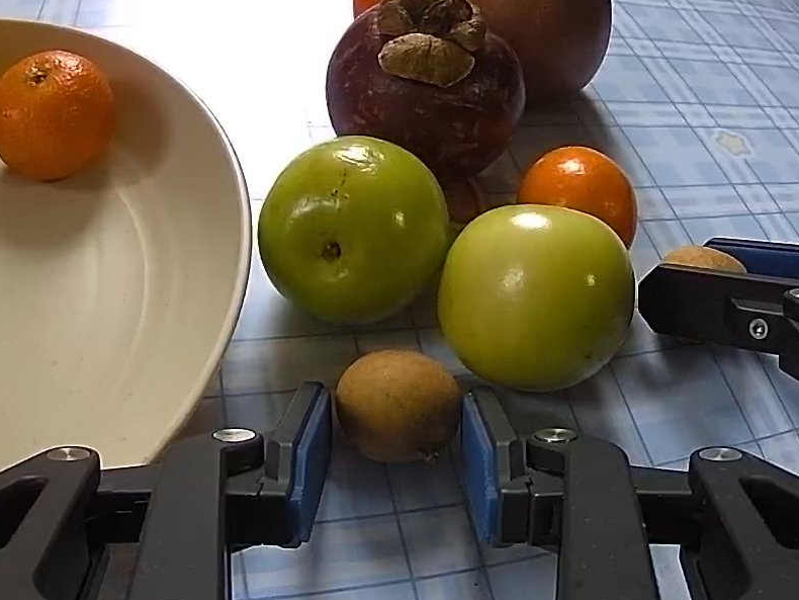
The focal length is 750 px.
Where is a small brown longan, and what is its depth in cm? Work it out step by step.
Pixel: (400, 406)
Edges: (399, 349), (399, 462)
Apparent span = 462 − 349 = 113 px
Actual span ≈ 2.3 cm
Distance from the camera = focal length × actual span / apparent span = 750 × 2.3 / 113 = 15.3 cm
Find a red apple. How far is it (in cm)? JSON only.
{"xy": [534, 14], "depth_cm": 24.2}
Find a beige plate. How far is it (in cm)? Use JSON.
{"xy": [3, 308], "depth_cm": 17.1}
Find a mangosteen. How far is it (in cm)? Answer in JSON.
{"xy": [425, 90], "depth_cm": 19.8}
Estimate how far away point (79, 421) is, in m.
0.152
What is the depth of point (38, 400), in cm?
15.5
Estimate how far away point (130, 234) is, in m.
0.193
